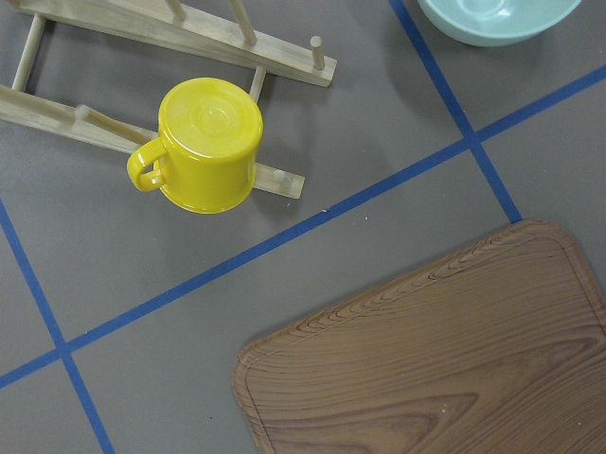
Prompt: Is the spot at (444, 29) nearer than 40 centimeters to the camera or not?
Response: Yes.

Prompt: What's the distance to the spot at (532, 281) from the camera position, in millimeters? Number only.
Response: 347

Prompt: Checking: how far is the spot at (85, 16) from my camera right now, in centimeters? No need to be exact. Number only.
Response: 38

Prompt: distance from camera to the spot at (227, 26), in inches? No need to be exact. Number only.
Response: 14

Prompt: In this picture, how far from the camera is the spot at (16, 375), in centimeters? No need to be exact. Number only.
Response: 40

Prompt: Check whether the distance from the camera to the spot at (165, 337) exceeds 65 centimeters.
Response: No.

